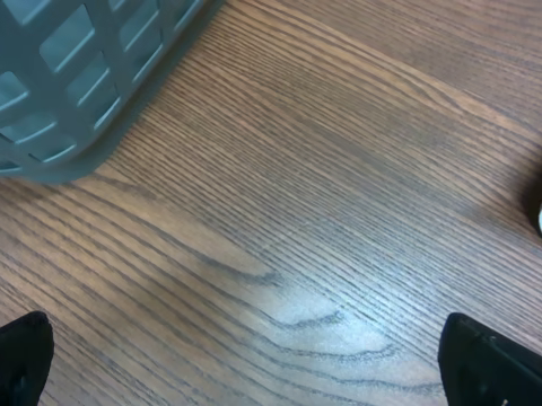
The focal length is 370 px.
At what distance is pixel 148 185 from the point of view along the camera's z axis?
204mm

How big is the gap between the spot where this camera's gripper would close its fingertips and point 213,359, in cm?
9.6

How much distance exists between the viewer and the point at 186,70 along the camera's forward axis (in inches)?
9.10

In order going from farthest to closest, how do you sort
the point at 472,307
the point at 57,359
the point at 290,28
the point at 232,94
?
the point at 290,28
the point at 232,94
the point at 472,307
the point at 57,359

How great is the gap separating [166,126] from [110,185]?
4.8cm

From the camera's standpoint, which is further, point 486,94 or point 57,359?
point 486,94

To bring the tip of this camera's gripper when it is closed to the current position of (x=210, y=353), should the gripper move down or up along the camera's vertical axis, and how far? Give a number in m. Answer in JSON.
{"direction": "down", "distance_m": 0.041}

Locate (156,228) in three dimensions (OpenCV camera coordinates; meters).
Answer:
(-0.063, 0.014, 0.197)

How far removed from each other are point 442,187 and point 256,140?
11.0 cm

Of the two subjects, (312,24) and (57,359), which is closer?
(57,359)

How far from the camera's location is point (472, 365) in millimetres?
79

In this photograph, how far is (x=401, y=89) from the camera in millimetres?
239

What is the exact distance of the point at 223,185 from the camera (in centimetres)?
20.8

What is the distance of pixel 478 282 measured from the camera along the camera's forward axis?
0.202 meters

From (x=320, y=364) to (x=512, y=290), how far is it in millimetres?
110

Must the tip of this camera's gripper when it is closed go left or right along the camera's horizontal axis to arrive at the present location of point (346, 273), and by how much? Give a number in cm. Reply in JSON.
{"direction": "right", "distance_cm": 4.8}

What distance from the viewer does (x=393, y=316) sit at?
193mm

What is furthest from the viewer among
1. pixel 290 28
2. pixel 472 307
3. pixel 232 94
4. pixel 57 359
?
pixel 290 28

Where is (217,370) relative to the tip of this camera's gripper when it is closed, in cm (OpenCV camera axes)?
(-1.8, 4.8, 8.2)

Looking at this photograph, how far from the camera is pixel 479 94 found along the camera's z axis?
242 millimetres

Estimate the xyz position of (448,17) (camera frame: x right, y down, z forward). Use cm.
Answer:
(12.2, -12.8, 26.2)

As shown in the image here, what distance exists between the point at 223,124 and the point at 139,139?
51 mm

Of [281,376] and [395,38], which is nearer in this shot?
[281,376]

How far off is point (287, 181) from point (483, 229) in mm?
112

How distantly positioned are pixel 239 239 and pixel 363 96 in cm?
12.0

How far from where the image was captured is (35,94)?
0.386ft

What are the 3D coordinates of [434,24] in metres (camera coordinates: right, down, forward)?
(0.111, -0.122, 0.259)
